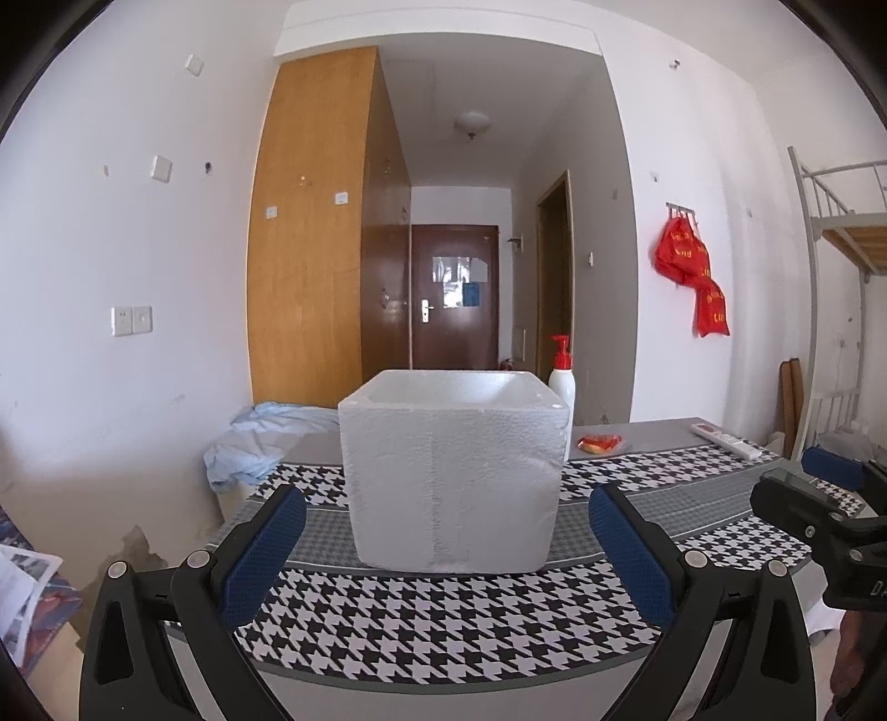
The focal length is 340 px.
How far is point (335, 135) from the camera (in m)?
1.255
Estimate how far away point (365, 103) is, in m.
1.219
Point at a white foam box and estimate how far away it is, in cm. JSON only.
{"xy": [454, 459], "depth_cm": 25.1}
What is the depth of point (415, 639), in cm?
20.3
